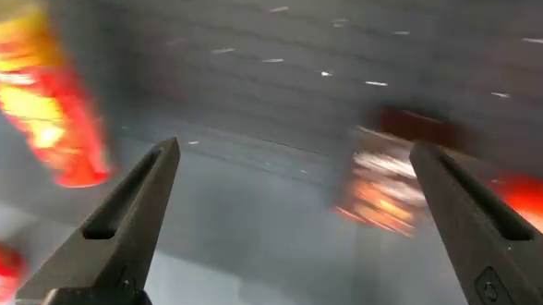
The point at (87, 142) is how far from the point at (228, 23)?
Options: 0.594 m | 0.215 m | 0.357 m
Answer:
0.215 m
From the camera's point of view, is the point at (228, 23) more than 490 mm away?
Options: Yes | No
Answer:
No
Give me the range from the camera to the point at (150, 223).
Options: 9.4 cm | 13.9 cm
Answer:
9.4 cm
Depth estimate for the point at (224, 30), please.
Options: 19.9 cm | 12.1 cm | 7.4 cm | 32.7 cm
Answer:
32.7 cm
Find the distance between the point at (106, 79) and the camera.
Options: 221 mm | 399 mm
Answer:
399 mm
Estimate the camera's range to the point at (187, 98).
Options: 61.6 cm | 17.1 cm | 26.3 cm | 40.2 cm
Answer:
40.2 cm
